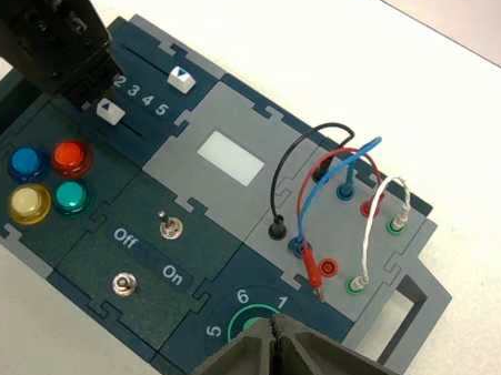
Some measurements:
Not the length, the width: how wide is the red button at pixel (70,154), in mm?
28
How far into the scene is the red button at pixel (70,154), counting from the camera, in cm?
35.8
